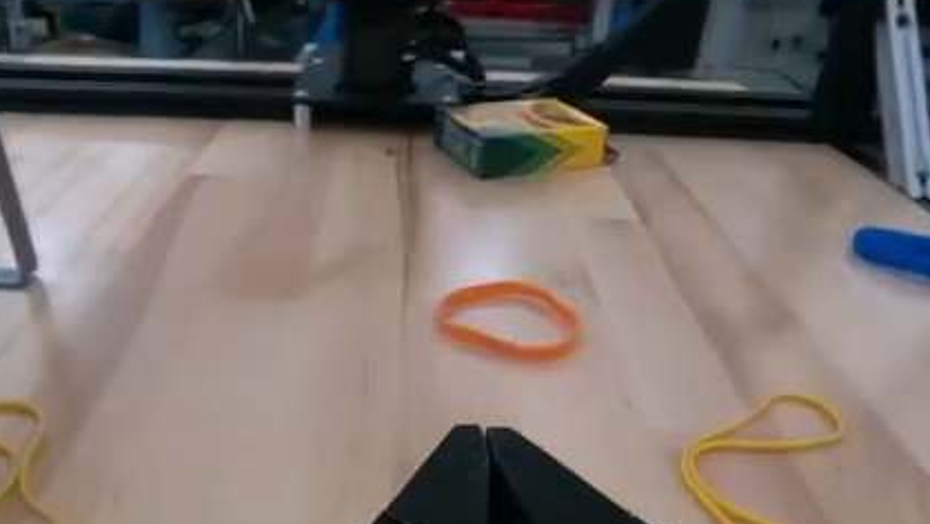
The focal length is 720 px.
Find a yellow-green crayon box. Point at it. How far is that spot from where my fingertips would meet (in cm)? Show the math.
Where the fingertips would meet: at (487, 465), depth ≈ 11.0 cm
Yellow-green crayon box: at (516, 136), depth ≈ 46.3 cm
Forward = object depth - fingertip depth = 46.3 - 11.0 = 35.3 cm
Right of the fingertips ≈ 5.1 cm
Down from the fingertips ≈ -15.0 cm
Distance = √(forward² + right² + down²) = √(35.3² + 5.1² + (-15.0)²) = 38.7 cm
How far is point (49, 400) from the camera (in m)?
0.264
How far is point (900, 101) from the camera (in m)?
0.492
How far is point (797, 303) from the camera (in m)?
0.347
